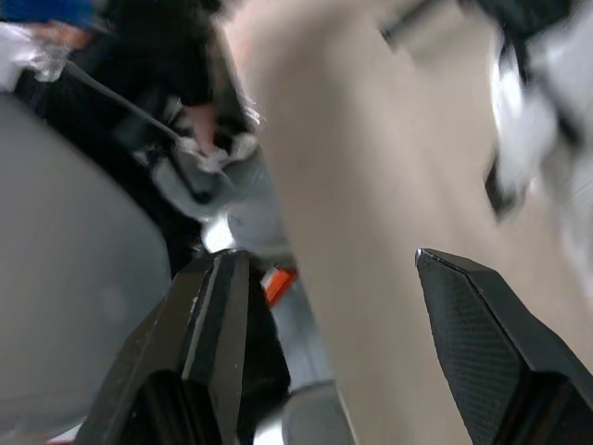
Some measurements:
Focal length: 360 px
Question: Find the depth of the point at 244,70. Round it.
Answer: It's about 13in away.

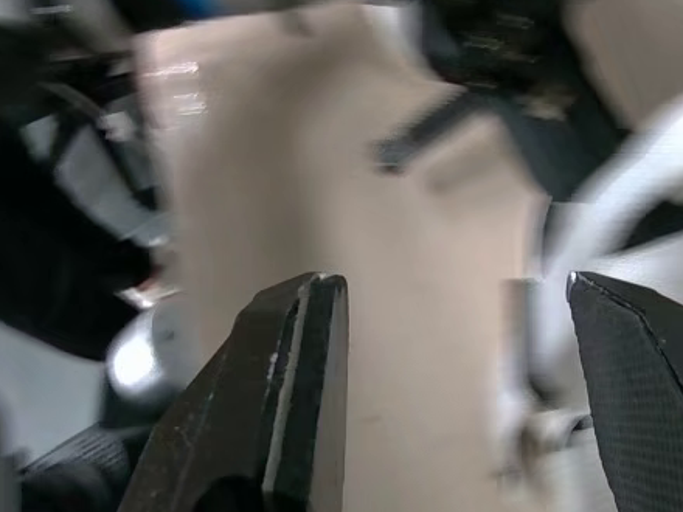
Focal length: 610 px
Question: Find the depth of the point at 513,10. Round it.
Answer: It's about 6in away.

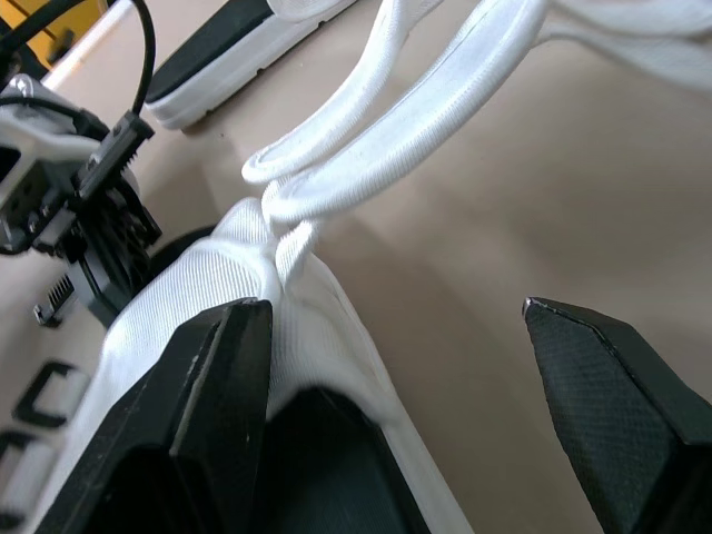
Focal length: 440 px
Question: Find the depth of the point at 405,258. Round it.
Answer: It's about 6in away.

